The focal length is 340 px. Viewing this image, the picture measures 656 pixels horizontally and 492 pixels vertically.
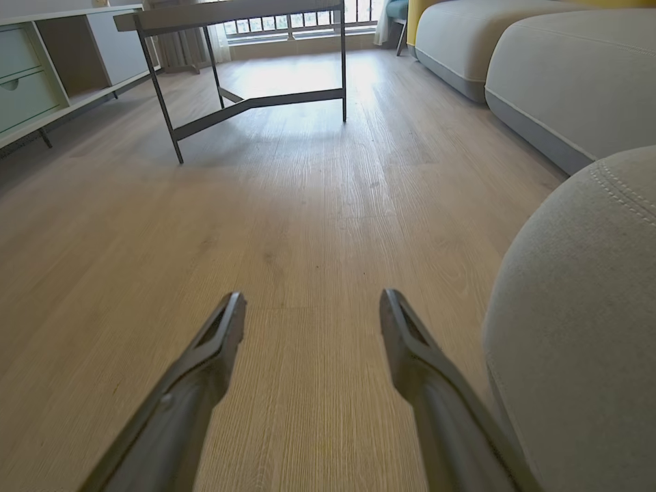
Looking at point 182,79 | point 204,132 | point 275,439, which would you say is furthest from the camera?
point 182,79

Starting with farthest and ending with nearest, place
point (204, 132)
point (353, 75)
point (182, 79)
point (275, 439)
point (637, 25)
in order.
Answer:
1. point (182, 79)
2. point (353, 75)
3. point (204, 132)
4. point (637, 25)
5. point (275, 439)

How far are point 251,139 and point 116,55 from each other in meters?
1.000

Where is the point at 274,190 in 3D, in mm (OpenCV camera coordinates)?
(-157, -158, 963)

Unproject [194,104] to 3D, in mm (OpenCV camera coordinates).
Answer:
(-739, -779, 1804)

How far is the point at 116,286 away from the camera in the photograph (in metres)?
0.683

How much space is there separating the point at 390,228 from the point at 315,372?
39.2 centimetres

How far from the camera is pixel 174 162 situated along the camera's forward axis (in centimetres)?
119.4

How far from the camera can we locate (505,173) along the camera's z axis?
928mm

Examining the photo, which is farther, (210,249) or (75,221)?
(75,221)

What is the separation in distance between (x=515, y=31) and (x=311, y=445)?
1.289m

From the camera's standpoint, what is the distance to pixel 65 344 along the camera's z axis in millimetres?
569

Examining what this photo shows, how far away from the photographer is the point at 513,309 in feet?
1.027

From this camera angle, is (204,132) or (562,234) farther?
(204,132)

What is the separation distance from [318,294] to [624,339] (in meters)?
0.466

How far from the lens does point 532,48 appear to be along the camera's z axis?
954 mm

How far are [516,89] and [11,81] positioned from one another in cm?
171.2

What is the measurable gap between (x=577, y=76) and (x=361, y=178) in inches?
21.58

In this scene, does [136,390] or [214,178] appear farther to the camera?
[214,178]

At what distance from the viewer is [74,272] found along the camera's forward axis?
72.8 cm

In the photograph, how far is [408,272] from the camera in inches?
25.70

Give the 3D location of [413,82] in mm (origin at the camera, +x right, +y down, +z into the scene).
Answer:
(446, -865, 1795)

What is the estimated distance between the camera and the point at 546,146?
3.023 feet
